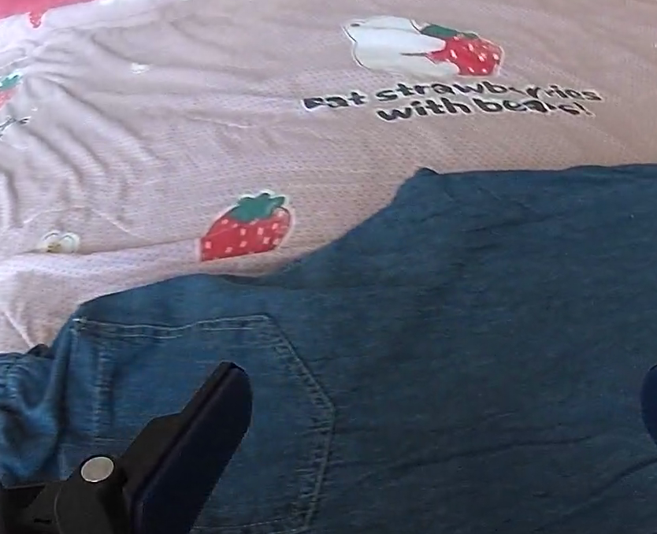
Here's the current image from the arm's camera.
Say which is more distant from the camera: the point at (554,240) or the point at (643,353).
the point at (554,240)
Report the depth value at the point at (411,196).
260 mm
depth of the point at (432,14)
477 mm
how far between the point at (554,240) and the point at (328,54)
301 mm
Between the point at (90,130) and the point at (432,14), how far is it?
378 mm
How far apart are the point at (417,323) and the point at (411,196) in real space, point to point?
74 mm
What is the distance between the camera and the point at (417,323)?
225 mm
